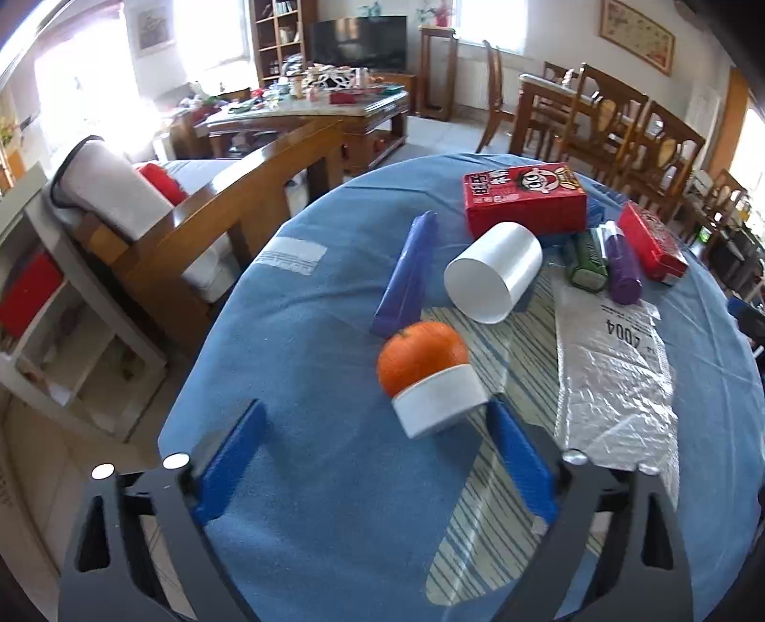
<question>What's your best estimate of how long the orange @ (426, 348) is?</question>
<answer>approx. 3.7 centimeters</answer>
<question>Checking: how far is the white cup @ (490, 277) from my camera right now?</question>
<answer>approx. 14.6 centimeters</answer>
